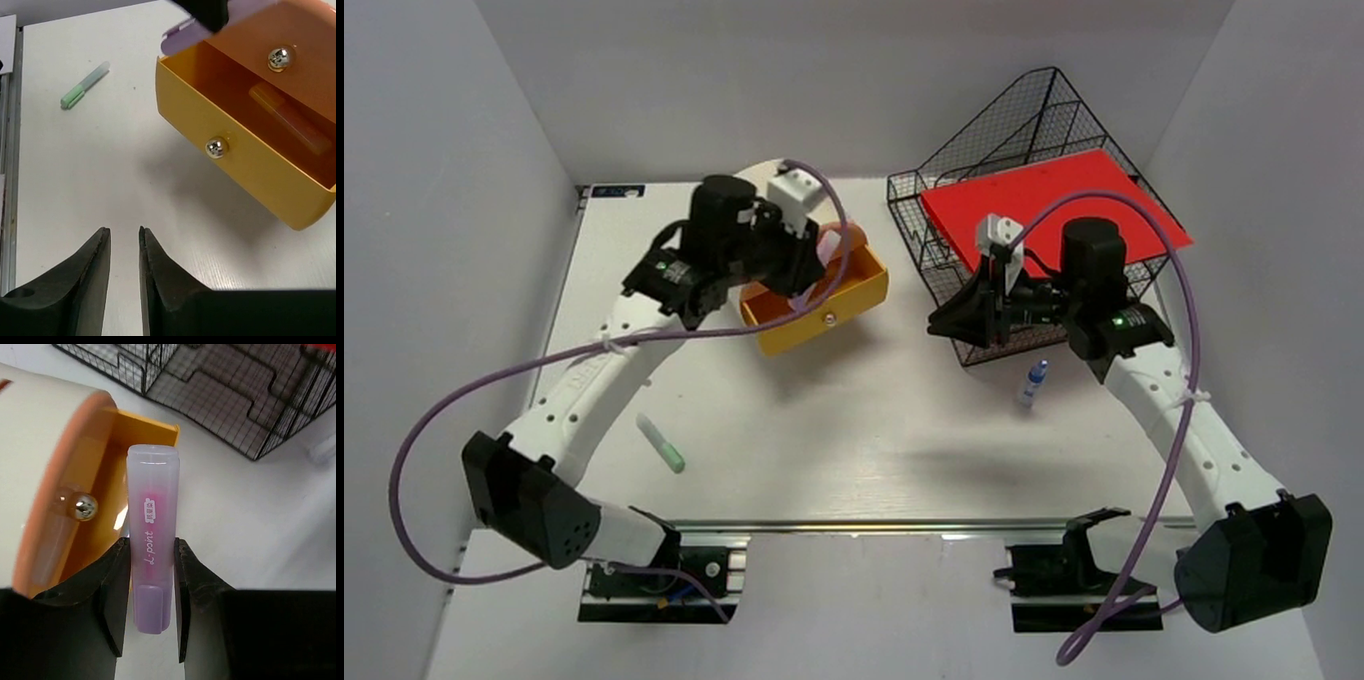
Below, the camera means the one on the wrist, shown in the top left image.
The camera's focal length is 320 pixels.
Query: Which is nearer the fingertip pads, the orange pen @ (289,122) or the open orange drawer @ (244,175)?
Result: the open orange drawer
